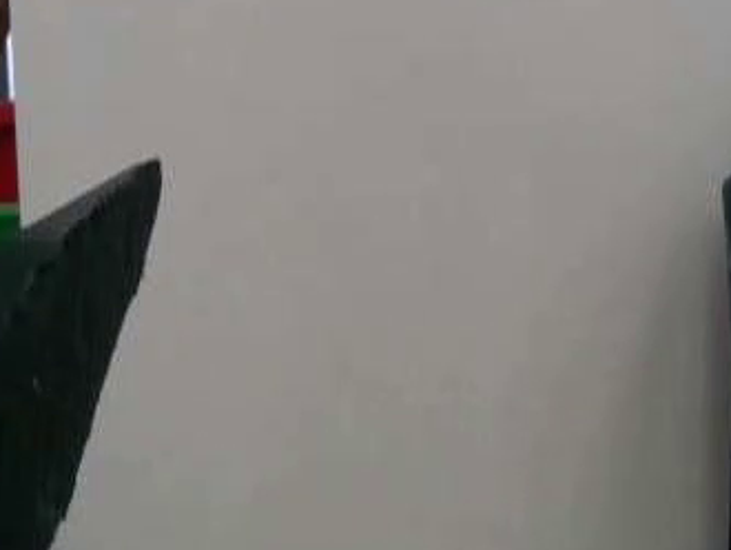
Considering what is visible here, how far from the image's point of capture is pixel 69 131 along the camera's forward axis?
47.8 centimetres

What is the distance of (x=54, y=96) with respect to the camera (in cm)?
47.7

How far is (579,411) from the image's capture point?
458 millimetres

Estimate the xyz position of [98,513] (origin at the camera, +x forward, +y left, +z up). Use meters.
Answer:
(0.503, 0.181, -0.121)

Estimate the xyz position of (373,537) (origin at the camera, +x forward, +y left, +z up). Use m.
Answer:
(0.482, -0.006, -0.128)

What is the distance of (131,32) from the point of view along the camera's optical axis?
466 millimetres

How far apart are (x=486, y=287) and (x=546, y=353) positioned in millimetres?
49

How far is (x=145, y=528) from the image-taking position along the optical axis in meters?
0.500

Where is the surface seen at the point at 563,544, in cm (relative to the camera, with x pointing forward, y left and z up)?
(46.8, -12.8, -12.9)

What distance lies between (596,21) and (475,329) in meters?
0.165

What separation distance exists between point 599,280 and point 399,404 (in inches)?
5.54

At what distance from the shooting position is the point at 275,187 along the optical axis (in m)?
0.467

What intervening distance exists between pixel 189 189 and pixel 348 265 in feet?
0.368

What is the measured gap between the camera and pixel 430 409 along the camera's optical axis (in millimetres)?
469

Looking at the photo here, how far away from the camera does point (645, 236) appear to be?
1.453 feet

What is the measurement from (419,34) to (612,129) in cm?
12.9

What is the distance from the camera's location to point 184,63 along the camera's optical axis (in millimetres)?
465

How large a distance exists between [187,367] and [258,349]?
0.049 metres
